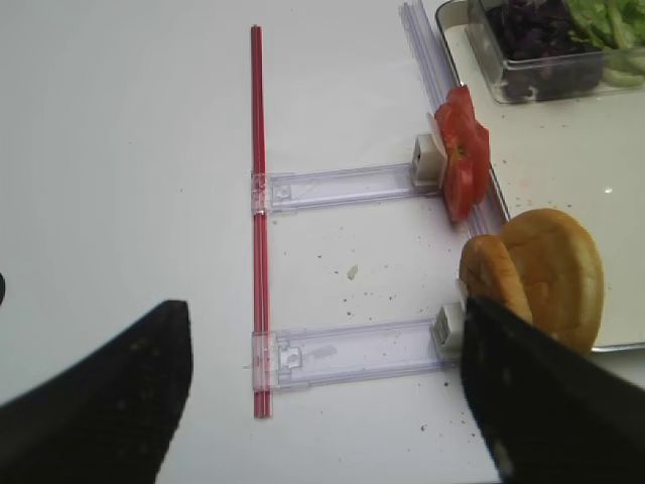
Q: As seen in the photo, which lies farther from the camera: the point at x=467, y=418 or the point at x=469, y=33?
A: The point at x=469, y=33.
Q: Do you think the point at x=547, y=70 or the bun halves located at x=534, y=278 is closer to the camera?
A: The bun halves located at x=534, y=278.
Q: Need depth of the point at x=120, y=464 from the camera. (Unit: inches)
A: Roughly 3.3 inches.
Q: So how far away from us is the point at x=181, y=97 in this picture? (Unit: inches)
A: Roughly 19.0 inches.
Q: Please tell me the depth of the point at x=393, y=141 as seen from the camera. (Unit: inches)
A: Roughly 17.1 inches.
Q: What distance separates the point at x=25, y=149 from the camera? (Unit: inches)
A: Roughly 17.9 inches.
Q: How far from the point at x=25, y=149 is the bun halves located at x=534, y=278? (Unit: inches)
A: Roughly 17.3 inches.
